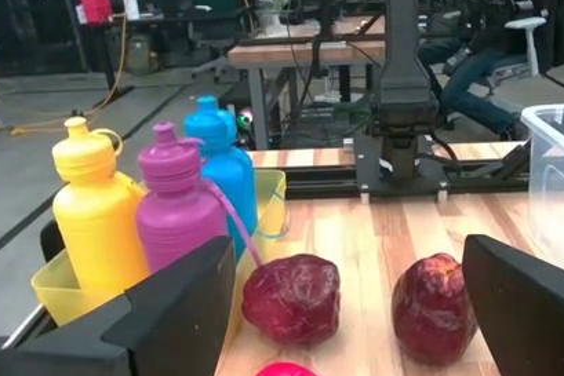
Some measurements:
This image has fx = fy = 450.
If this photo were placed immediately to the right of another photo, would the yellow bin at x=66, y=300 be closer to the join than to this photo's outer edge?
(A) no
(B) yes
B
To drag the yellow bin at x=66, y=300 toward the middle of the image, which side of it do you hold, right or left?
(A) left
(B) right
B
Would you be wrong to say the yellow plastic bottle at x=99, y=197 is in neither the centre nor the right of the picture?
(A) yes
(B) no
B
